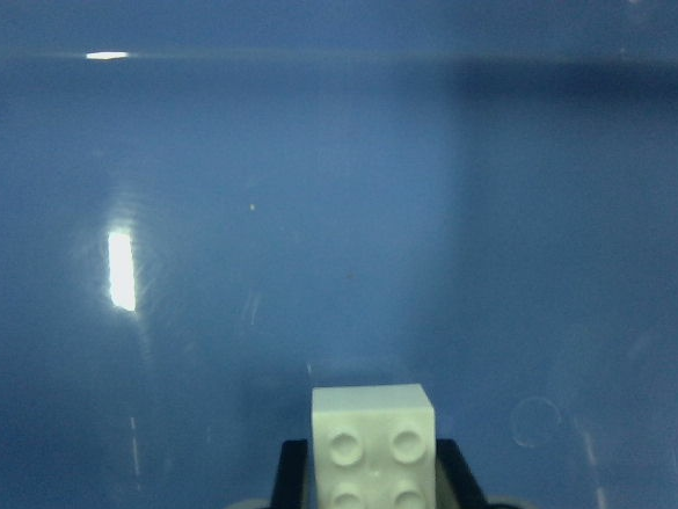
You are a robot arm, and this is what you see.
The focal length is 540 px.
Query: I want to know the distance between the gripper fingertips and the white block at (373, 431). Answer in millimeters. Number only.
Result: 25
